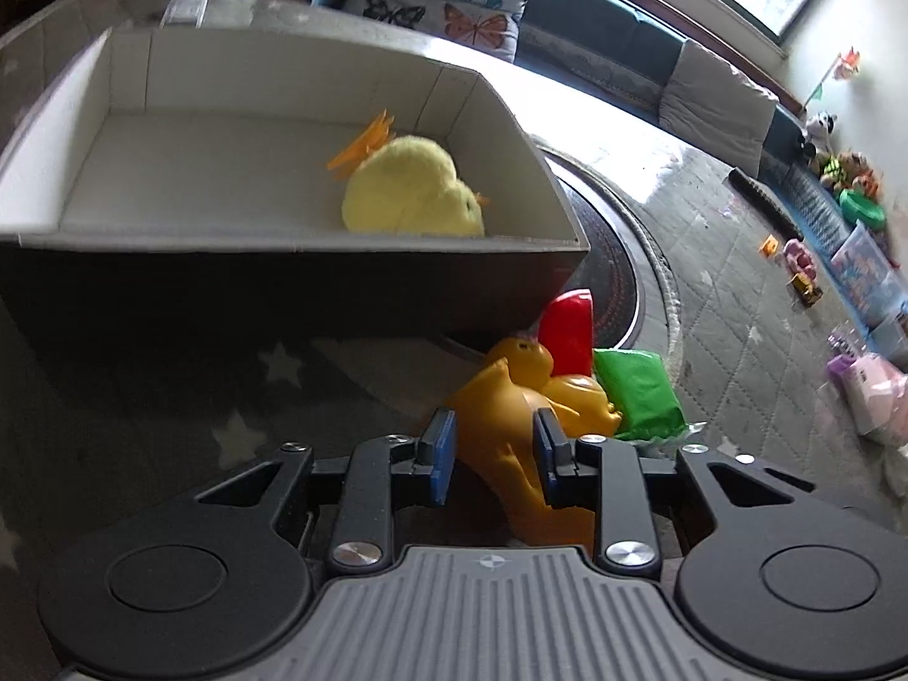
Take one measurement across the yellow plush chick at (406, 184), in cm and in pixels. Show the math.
Actual size: about 6.6 cm
Endpoints: (347, 183), (469, 187)
Size in the image = sqrt((469 - 347)^2 + (187 - 183)^2) = 122 px
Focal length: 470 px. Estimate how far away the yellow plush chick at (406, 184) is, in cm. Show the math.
Distance from the camera = focal length * actual size / size in the image = 470 * 6.6 / 122 = 25.4 cm
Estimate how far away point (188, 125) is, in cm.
25.2
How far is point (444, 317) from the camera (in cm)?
23.2
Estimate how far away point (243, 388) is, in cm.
18.3
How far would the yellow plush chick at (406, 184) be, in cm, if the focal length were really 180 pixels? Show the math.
Distance from the camera = focal length * actual size / size in the image = 180 * 6.6 / 122 = 9.7 cm
